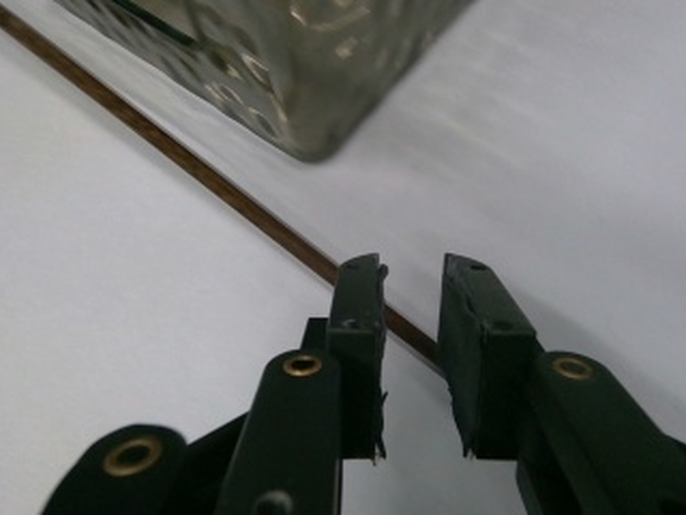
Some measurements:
Need depth of point x=329, y=400 from the camera.
Approximately 62 mm
Let me know the depth of point x=144, y=153.
Approximately 164 mm
By how much does the camera's distance to point x=391, y=41 exceed its distance to point x=592, y=400?
Approximately 87 mm
Please report the distance between the lens and the brown chopstick at x=232, y=202.
Approximately 154 mm
How far apart, point to point, are the brown chopstick at x=232, y=202 and point x=592, y=400?
Approximately 122 mm
